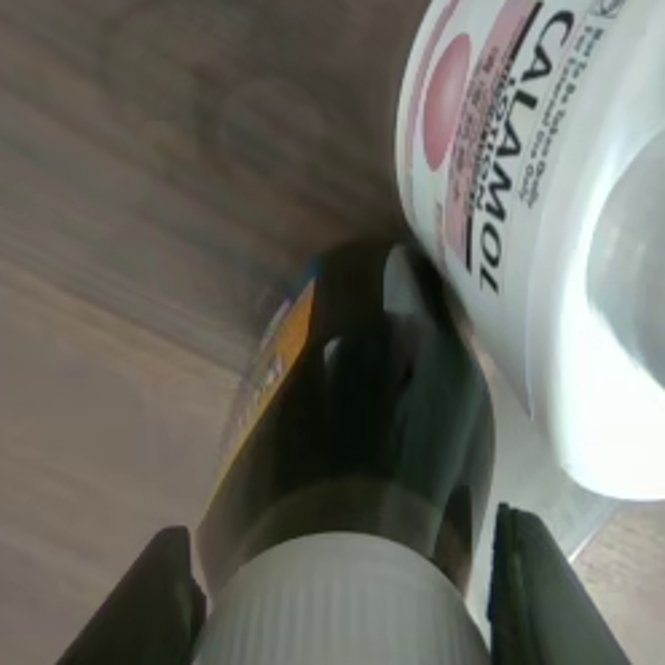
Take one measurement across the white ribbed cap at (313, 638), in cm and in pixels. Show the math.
Actual size ≈ 2.5 cm
Endpoints: (202, 638), (478, 638)
Size in the image = 478 - 202 = 276 px
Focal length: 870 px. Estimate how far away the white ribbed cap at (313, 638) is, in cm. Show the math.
Distance = focal length * actual size / size in the image = 870 * 2.5 / 276 = 7.9 cm
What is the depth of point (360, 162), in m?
0.179
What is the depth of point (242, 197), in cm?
18.2
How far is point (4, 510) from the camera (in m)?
0.209
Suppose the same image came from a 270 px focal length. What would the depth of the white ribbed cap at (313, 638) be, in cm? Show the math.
Distance = focal length * actual size / size in the image = 270 * 2.5 / 276 = 2.4 cm
